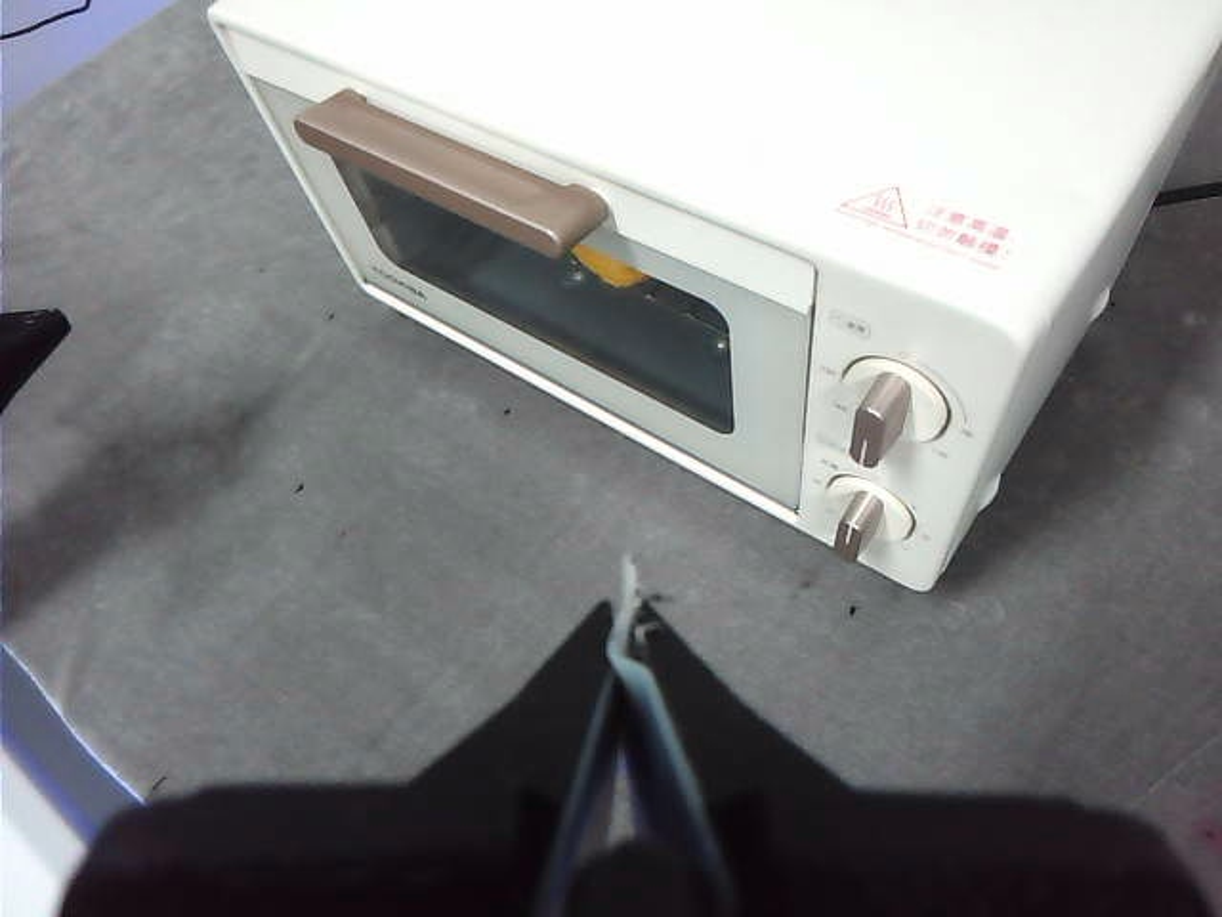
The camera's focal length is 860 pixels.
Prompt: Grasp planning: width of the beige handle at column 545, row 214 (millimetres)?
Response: 24 millimetres.

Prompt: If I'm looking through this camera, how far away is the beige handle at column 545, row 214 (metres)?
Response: 0.287 metres.

